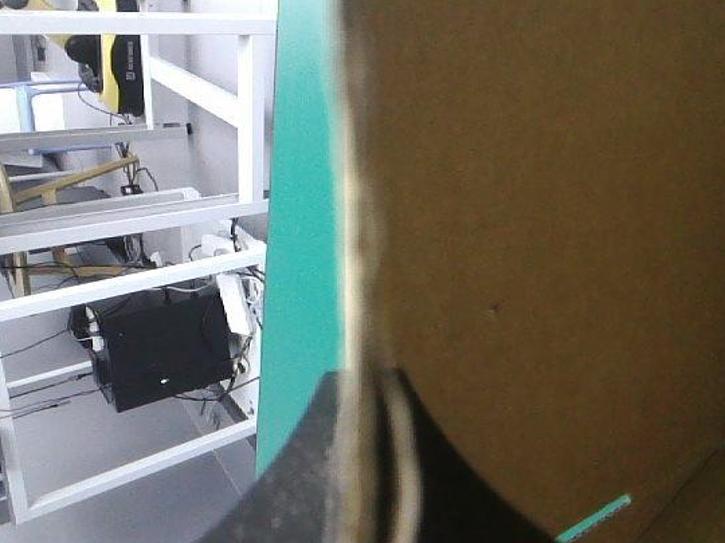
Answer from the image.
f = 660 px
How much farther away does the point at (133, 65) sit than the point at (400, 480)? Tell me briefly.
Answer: 319 cm more distance.
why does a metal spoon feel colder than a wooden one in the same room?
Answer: metal conducts heat away from your hand faster than wood does.
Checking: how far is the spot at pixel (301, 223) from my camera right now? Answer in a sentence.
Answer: Its depth is about 60 cm.
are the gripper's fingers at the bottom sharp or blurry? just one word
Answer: blurry
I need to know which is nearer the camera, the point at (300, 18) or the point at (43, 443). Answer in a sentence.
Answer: The point at (300, 18) is nearer the lens.
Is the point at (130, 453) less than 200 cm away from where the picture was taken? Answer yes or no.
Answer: No.
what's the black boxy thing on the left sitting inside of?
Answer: a white metal frame
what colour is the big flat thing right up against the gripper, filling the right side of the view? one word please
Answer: brown
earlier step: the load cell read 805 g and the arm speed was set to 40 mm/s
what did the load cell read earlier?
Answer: the load cell read 805 g.
